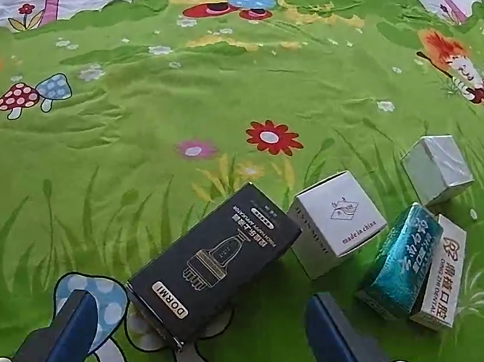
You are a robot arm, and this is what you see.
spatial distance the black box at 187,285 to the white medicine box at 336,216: 3.4in.
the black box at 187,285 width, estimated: 1.4in.
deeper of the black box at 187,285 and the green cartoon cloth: The green cartoon cloth.
